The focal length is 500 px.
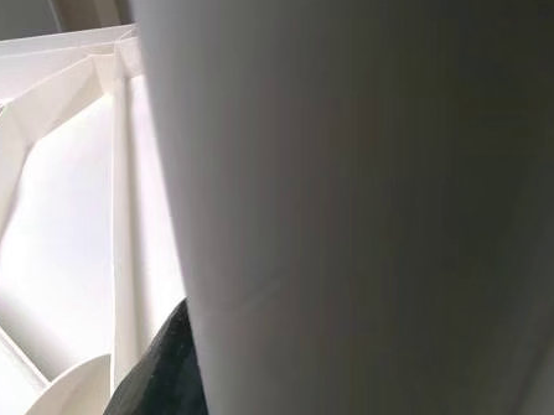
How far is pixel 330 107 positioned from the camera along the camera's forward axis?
0.046 meters

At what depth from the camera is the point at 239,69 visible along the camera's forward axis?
1.91 inches

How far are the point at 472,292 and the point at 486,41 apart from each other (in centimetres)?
2.5

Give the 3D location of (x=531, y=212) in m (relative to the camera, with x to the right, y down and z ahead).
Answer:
(0.025, 0.000, 0.048)

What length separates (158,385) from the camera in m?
0.064

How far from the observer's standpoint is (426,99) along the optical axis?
4.3 centimetres

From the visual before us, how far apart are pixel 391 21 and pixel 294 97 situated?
1.1 centimetres

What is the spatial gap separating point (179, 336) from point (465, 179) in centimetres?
4.4

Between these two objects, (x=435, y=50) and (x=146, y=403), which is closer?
(x=435, y=50)

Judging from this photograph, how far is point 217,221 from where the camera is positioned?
0.057 m

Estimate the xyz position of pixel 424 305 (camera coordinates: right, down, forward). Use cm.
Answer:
(1.6, 1.1, 5.3)

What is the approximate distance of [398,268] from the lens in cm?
5.1

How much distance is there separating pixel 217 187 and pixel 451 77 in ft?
0.086

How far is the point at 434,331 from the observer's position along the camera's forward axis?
5.4 cm

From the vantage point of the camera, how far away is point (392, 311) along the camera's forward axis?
0.177 ft

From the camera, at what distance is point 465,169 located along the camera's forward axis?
0.046 metres

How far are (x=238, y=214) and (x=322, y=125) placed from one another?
0.014 m

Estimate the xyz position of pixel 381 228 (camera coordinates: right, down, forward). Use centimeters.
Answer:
(1.1, 0.2, 5.0)
